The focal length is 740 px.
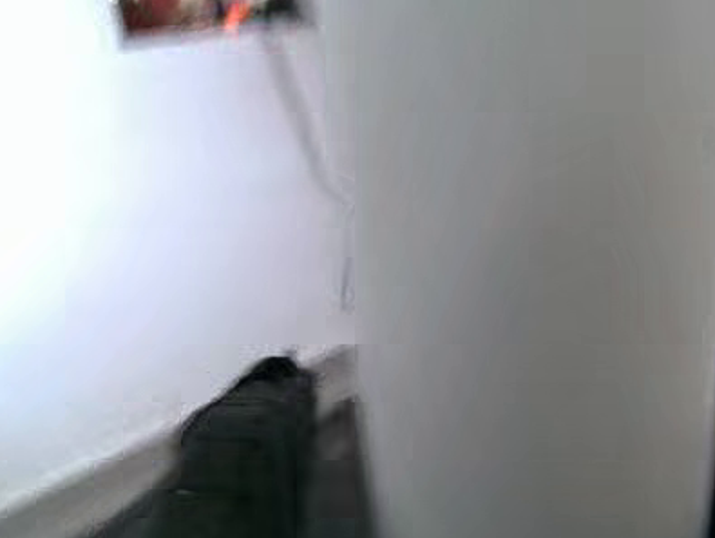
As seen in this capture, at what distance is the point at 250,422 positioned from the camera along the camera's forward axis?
81 millimetres

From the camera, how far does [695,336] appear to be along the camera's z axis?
0.203 feet

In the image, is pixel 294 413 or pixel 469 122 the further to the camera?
pixel 294 413

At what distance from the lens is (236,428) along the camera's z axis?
8.0 centimetres

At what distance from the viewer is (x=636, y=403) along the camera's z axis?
0.061 meters

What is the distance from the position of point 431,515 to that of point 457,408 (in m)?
0.012

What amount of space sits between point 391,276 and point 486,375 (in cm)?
1.2

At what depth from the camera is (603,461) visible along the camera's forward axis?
6.1 cm

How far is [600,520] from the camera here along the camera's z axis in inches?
2.45

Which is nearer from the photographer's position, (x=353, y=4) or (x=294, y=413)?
(x=353, y=4)

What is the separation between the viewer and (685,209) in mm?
59

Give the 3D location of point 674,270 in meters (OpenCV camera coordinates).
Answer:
(0.026, 0.000, 0.060)

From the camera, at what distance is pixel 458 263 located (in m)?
0.060

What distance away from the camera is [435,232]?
0.199 feet

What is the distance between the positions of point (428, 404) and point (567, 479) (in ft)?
0.045

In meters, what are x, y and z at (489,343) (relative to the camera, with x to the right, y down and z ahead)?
(0.011, 0.006, 0.060)

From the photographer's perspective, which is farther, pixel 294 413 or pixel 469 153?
pixel 294 413

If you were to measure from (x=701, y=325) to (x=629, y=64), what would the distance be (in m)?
0.024

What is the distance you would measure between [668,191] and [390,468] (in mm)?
36

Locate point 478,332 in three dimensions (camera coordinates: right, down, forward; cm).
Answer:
(1.0, 0.5, 6.1)
